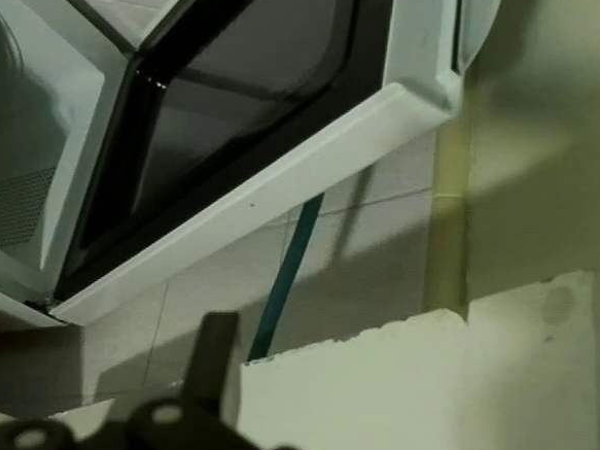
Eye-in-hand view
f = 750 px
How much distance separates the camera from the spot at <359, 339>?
25.9 centimeters
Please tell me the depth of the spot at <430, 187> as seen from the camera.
44.6 centimeters
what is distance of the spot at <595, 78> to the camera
41.4 centimeters
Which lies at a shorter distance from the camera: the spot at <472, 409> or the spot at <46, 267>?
the spot at <472, 409>
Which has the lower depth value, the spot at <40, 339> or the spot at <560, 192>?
the spot at <560, 192>
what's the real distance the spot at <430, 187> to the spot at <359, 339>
20.5 centimeters
